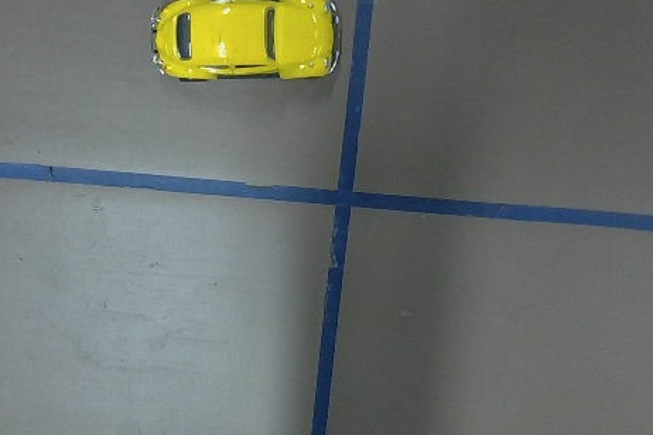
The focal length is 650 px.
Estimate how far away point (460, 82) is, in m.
0.409
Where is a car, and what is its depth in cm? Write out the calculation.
Position in the image: (208, 38)
Endpoints: (153, 41), (339, 34)
Apparent size = √((339 - 153)² + (41 - 34)²) = 186 px
Real size ≈ 11.2 cm
Distance = focal length · real size / apparent size = 650 · 11.2 / 186 = 39.1 cm
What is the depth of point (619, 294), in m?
0.433
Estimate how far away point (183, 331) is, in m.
0.444
